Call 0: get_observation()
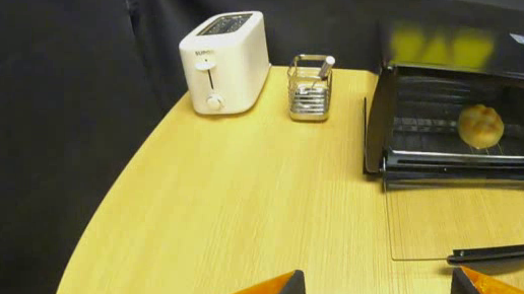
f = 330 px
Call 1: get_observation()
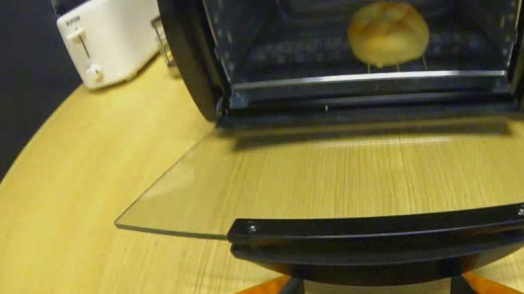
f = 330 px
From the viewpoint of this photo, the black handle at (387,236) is 10.1cm away.
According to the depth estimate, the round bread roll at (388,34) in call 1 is 22.3cm from the camera.
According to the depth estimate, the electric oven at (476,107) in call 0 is 36.1cm from the camera.
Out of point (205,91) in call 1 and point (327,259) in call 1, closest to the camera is point (327,259) in call 1.
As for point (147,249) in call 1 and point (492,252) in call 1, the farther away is point (147,249) in call 1.
